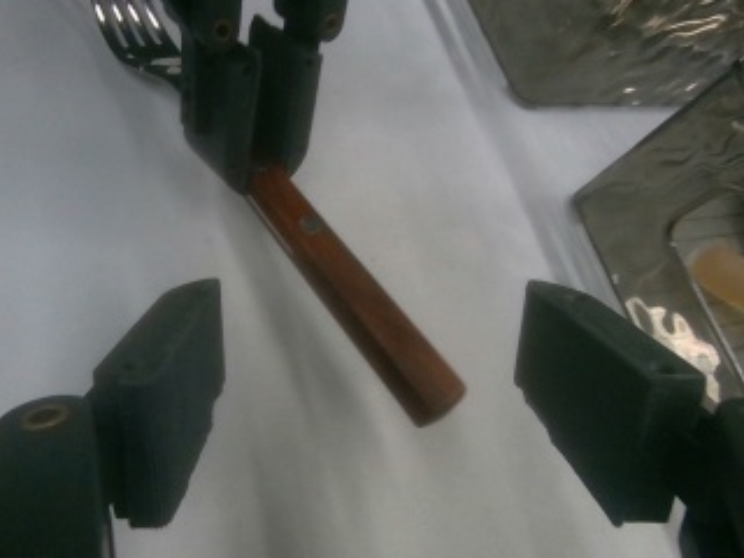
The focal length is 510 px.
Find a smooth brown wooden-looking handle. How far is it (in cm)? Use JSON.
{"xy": [426, 387], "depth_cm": 12.0}
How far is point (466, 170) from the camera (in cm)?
20.9
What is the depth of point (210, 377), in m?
0.091
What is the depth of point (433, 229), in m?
0.191
